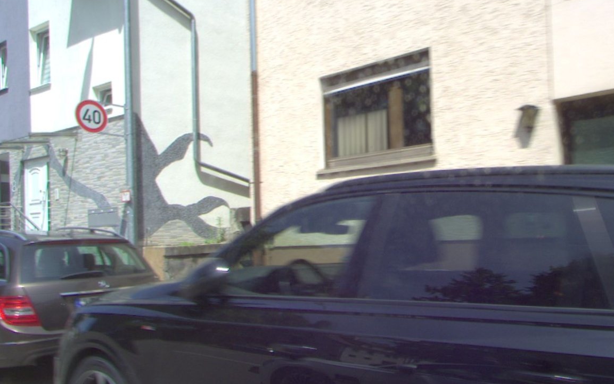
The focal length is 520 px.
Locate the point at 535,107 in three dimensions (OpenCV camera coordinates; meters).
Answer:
(2.55, -0.91, 5.56)

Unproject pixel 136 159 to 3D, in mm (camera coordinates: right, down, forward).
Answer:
(-3334, -604, 11083)

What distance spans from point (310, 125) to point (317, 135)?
8.9 inches

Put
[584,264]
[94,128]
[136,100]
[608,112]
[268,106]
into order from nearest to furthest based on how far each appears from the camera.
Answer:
[584,264] → [608,112] → [268,106] → [94,128] → [136,100]

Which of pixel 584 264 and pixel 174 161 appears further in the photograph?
pixel 174 161

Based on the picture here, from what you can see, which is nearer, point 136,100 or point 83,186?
point 136,100

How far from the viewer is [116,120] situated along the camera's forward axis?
1162cm

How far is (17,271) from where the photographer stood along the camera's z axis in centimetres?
508

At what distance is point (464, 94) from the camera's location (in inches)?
245

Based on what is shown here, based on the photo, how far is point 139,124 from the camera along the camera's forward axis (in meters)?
11.2

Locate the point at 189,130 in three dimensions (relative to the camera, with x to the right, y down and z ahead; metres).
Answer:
(-2.52, -1.29, 12.17)

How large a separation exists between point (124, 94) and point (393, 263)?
10.4 meters

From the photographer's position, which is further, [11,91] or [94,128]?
[11,91]

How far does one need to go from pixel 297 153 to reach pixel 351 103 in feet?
7.86

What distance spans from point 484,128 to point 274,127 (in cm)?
375

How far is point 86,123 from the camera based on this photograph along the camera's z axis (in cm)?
1022

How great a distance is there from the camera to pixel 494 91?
5.94 meters

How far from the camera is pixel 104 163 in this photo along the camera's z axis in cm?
1186

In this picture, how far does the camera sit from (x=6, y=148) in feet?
45.3

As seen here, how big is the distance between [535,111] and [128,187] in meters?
8.12

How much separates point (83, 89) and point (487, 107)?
9.60 metres

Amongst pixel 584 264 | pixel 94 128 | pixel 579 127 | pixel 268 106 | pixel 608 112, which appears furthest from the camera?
pixel 94 128

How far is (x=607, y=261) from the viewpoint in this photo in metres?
1.58
